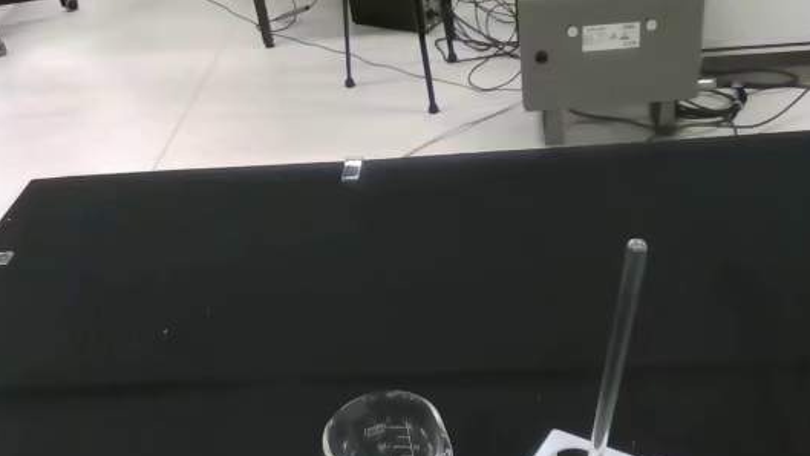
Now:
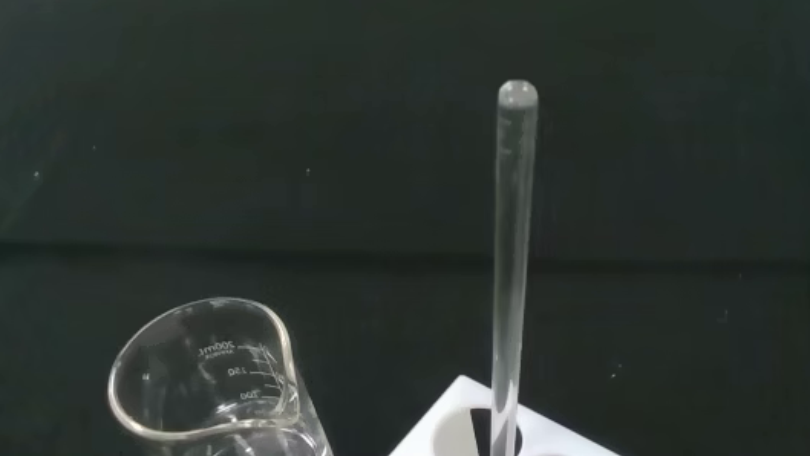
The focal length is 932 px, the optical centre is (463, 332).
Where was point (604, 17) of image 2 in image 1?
[582, 202]
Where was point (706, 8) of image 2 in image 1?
[656, 193]
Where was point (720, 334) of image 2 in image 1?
[703, 412]
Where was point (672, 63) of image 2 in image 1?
[638, 232]
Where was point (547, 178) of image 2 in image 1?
[562, 314]
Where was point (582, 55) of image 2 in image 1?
[571, 229]
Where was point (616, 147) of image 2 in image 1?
[608, 291]
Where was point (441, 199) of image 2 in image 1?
[487, 333]
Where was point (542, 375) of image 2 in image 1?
hidden
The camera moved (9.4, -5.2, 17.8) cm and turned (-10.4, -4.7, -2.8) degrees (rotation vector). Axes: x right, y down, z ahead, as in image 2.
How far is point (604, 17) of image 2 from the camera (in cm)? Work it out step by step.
Match in image 1: (582, 202)
Lens distortion: small
Corrected for the turn = (582, 202) rotated by (10.4, 4.7, 2.8) degrees = (679, 28)
Parallax in x = 679 - 604 = 75 px
Pixels from centre = 679 - 463 = 216 px
Depth = (focal length * move right - pixels from centre * move ahead) / parallax = (932 * 9.4 - 216 * 17.8) / 75 = (8760.8 - 3844.8) / 75 = 4916 / 75 = 65.5 cm
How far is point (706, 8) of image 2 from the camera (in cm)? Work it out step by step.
Match in image 1: (656, 193)
Lens distortion: small
Corrected for the turn = (656, 193) rotated by (10.4, 4.7, 2.8) degrees = (760, 21)
Parallax in x = 760 - 706 = 54 px
Pixels from centre = 760 - 463 = 297 px
Depth = (focal length * move right - pixels from centre * move ahead) / parallax = (932 * 9.4 - 297 * 17.8) / 54 = (8760.8 - 5286.6) / 54 = 3474.2 / 54 = 64.3 cm
